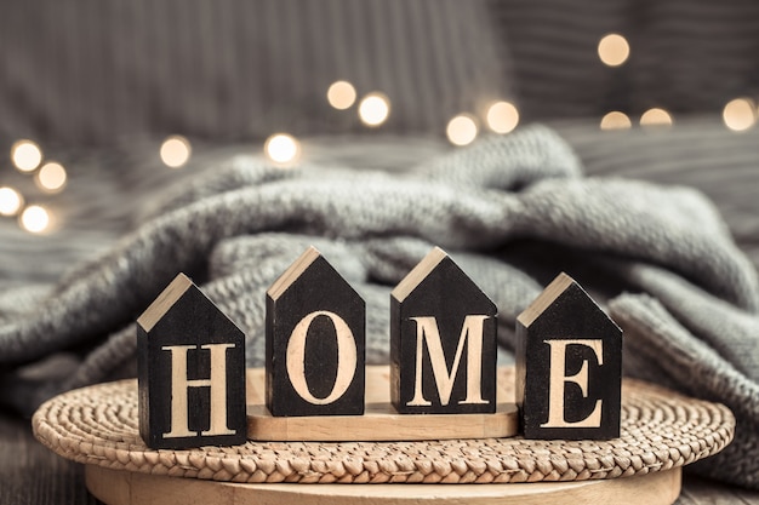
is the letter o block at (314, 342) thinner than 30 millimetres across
no
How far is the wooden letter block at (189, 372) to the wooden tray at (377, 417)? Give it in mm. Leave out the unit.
106
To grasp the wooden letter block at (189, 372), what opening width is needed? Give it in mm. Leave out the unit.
56
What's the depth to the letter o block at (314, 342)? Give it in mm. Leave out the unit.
852
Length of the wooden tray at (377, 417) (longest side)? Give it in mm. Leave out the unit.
146
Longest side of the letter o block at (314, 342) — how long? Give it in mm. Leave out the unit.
90
